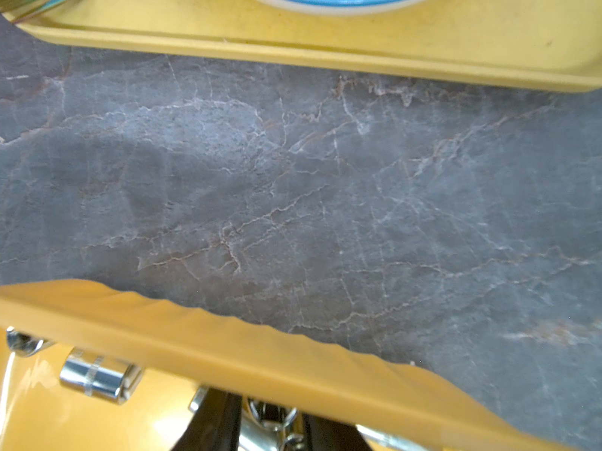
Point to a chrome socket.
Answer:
[264, 423]

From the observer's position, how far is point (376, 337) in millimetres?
123

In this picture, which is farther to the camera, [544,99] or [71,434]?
[544,99]

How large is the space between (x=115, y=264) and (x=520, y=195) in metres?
0.196

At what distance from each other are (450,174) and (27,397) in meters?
0.222

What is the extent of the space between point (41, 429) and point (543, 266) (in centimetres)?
24.3

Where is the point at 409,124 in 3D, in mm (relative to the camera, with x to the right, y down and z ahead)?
(51, -45, 129)

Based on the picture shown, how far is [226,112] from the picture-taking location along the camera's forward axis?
0.121 metres

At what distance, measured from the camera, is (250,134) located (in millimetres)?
122

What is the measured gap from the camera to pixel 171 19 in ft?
0.379

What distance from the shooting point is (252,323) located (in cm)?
11.8

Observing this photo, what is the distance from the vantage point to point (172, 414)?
10.8 centimetres

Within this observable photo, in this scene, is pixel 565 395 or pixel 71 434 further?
pixel 565 395

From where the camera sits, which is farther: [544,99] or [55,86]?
[544,99]

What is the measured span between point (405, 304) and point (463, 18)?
128mm

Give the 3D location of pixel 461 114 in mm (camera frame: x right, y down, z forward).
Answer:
(76, -50, 131)

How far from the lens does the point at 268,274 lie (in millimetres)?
120

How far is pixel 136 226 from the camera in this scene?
0.115 m
